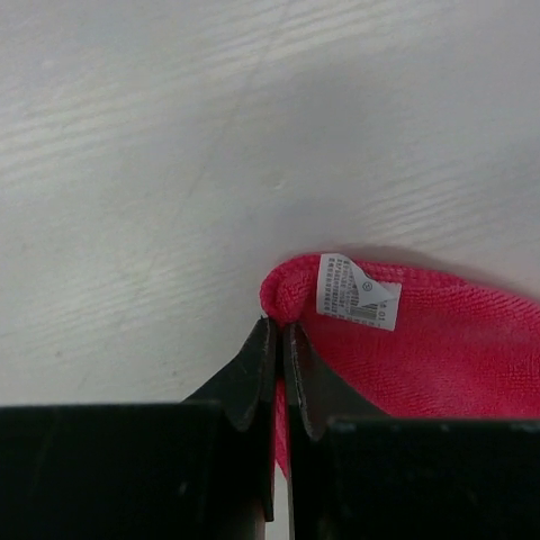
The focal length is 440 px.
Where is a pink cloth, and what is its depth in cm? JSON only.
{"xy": [474, 351], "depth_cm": 14.6}
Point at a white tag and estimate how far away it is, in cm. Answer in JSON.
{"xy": [351, 297], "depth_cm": 14.2}
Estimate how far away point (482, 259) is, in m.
0.14
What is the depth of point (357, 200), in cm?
13.6
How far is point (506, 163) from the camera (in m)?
0.13
